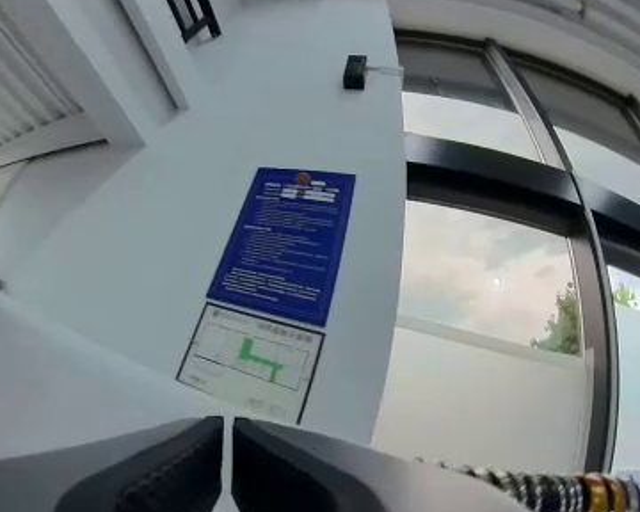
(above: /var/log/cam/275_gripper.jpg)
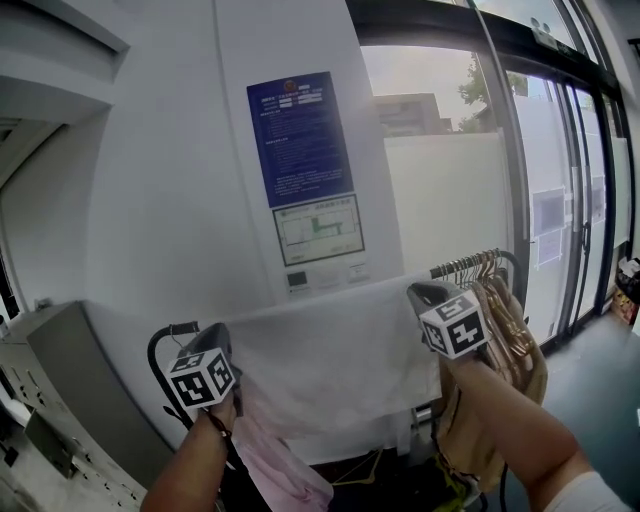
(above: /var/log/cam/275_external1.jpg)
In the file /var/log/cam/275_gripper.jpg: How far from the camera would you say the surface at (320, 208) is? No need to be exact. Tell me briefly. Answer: The surface at (320, 208) sits about 73 cm away.
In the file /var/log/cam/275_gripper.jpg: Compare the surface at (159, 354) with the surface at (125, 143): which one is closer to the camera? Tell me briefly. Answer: It's the surface at (159, 354).
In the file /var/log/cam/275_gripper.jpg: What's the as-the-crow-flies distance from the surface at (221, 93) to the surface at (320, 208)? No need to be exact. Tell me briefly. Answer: They're about 89 cm apart.
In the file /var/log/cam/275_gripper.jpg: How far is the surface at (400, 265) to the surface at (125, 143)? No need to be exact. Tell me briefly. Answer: Straight line: 126 cm.
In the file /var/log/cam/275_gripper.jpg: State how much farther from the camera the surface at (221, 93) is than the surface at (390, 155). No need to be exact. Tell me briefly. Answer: Something like 31 cm.
